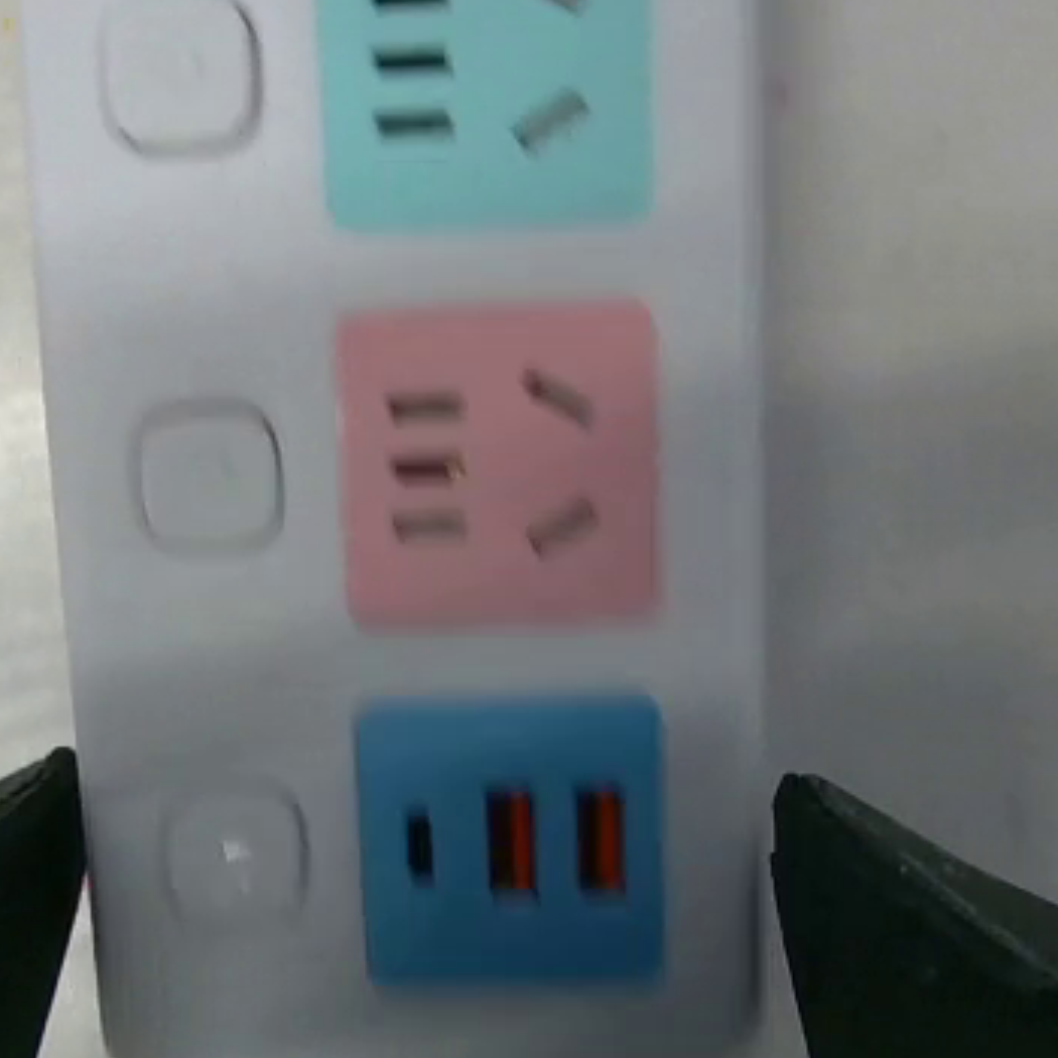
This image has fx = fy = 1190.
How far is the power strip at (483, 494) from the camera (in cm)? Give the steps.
Actual size ≈ 7.7 cm
Opposite edges: (56, 499), (761, 491)
Size in the image = √((761 - 56)² + (499 - 491)²) = 705 px
Distance = focal length · actual size / size in the image = 1190 · 7.7 / 705 = 13.0 cm
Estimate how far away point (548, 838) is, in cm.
13.3
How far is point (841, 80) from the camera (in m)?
0.151
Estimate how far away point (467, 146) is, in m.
0.122
